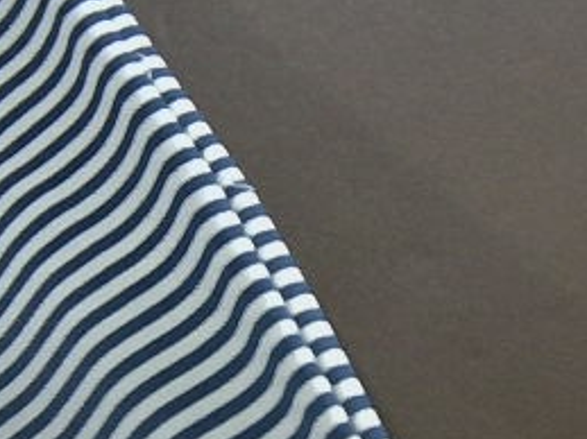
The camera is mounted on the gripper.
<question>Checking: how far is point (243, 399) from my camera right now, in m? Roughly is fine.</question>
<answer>0.19 meters</answer>
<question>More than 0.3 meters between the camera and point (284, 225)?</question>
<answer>no</answer>
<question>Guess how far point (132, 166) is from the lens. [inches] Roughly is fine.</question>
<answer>9 inches</answer>
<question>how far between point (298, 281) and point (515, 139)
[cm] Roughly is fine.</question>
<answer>6 centimeters</answer>
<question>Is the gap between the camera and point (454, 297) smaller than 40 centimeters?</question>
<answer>yes</answer>
